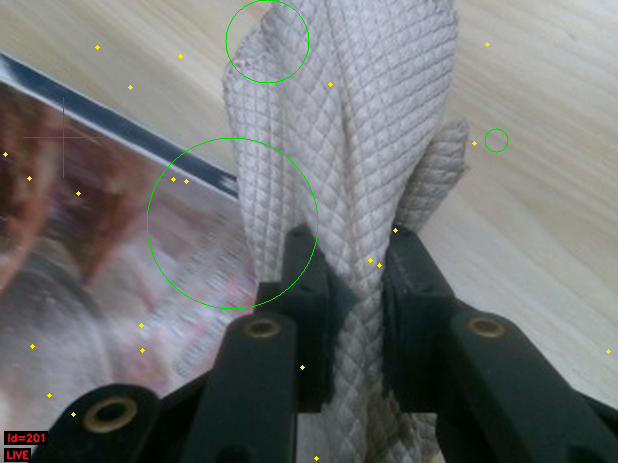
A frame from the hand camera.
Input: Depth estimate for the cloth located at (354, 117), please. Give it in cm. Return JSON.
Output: {"value_cm": 8.9}
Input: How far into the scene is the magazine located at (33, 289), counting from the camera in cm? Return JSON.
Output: {"value_cm": 14.9}
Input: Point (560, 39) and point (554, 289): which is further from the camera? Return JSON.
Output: {"value": "point (560, 39)"}
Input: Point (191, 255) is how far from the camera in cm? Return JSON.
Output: {"value_cm": 14.5}
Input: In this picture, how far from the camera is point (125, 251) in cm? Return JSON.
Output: {"value_cm": 14.9}
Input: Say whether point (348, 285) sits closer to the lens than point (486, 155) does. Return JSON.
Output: {"value": true}
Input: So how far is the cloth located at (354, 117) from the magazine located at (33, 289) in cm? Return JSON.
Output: {"value_cm": 12.8}
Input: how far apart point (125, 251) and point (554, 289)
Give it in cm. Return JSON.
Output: {"value_cm": 14.0}
